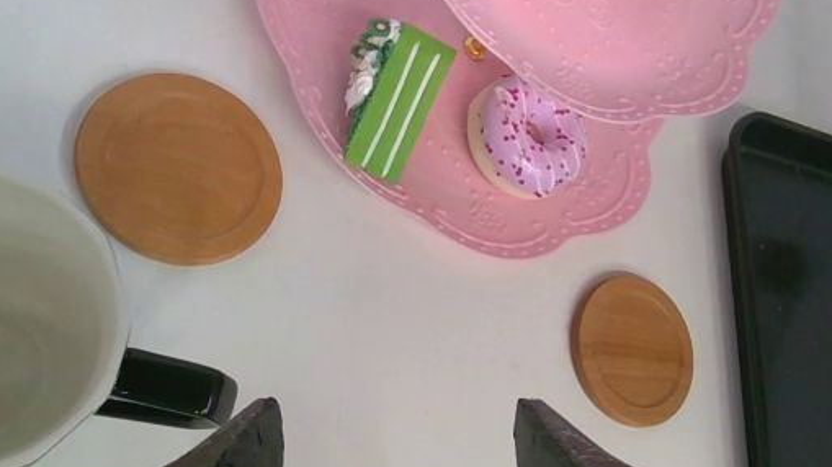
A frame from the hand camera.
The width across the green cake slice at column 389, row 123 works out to 2.8 centimeters.
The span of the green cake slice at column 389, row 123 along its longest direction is 6.9 centimeters.
